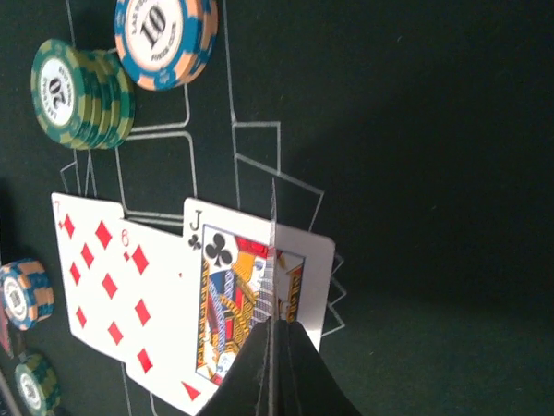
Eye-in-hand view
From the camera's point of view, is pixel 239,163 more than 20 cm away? No
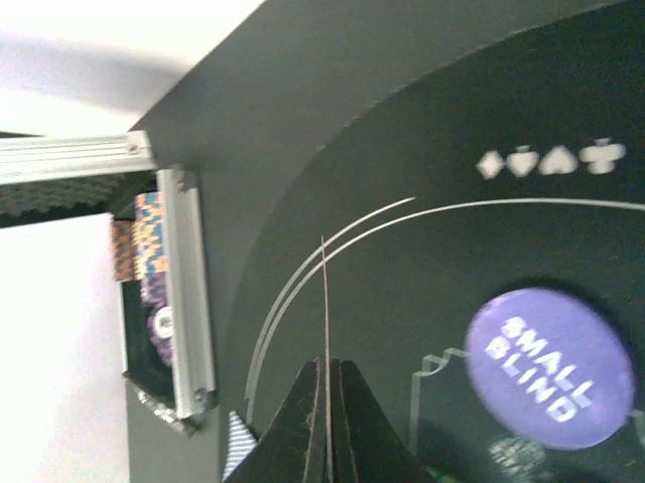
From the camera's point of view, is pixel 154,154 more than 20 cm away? Yes
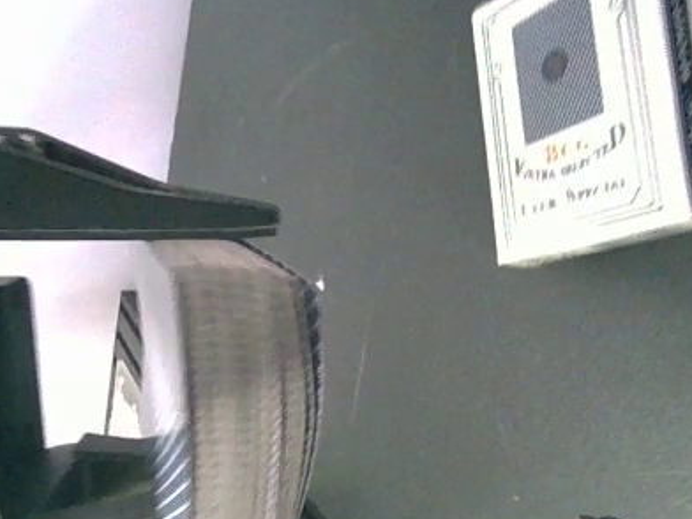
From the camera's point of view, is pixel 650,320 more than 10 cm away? Yes
